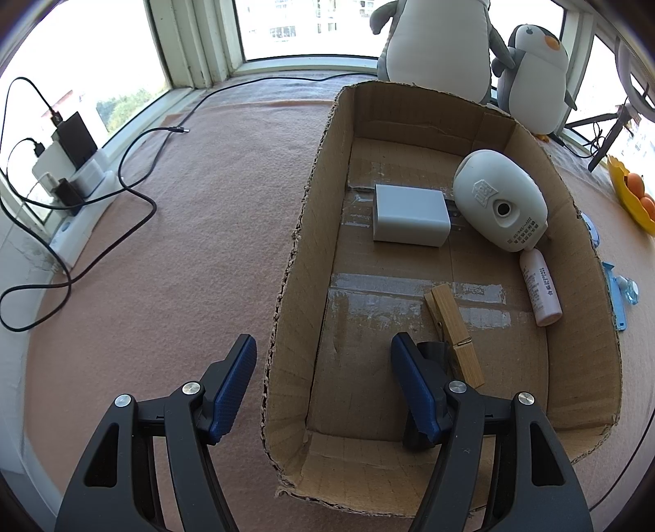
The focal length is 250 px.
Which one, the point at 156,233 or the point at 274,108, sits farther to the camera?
the point at 274,108

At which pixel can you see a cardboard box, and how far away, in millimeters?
(311, 204), 100 millimeters

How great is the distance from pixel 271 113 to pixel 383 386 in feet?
1.012

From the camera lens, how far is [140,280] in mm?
156

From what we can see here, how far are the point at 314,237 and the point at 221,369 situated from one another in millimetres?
66

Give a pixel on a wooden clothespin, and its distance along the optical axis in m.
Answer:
[452,335], 0.111 m

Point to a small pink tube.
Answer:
(540, 292)

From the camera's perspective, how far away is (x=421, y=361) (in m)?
0.089

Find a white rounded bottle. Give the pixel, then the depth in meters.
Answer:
(498, 201), 0.116 meters

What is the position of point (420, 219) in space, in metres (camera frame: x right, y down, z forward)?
(0.057, -0.031, 0.137)

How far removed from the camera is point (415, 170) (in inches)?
7.43

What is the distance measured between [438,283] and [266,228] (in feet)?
0.390

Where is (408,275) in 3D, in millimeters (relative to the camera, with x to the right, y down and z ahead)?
(52, 2, 144)

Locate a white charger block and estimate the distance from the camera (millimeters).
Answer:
[409,221], 138 millimeters

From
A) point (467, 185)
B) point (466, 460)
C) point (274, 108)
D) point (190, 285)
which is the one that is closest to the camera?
point (466, 460)

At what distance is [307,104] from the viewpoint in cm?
26.9

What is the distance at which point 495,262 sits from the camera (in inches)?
5.71

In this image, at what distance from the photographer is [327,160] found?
12.1cm

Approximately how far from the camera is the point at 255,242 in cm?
16.6

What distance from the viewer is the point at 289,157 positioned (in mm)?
211

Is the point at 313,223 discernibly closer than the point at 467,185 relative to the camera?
Yes
